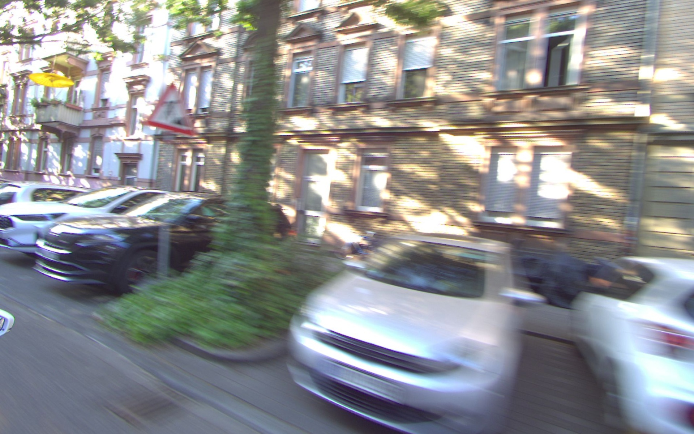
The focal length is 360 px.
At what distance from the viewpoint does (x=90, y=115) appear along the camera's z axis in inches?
809

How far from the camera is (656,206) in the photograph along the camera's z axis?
8057mm

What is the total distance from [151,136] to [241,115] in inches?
604

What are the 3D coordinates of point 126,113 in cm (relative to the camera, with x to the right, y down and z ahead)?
(-1147, -564, 1845)

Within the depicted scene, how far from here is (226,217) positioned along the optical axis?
15.9ft

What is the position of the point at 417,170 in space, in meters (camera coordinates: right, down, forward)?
(2.11, -1.64, 10.93)

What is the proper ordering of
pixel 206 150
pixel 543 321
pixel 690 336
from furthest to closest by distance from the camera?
pixel 206 150 → pixel 543 321 → pixel 690 336

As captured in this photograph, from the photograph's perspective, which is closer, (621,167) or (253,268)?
(253,268)

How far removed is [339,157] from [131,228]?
26.6 ft

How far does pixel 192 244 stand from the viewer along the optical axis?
563cm

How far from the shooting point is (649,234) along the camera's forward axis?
26.6 ft

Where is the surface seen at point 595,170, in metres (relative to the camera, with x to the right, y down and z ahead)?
(5.98, -1.32, 8.65)

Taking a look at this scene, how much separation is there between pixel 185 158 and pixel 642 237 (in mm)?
17055

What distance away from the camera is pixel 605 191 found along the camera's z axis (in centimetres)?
852

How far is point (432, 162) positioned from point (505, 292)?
7891mm

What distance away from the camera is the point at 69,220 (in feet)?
17.9

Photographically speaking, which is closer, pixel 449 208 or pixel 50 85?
pixel 449 208

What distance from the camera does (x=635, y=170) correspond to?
27.5 ft

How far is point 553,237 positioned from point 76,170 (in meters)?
24.5

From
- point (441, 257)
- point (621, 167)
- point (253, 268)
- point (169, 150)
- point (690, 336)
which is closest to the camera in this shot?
point (690, 336)

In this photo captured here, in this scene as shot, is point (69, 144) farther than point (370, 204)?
Yes

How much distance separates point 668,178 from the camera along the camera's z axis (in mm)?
7997

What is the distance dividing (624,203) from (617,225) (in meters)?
0.52
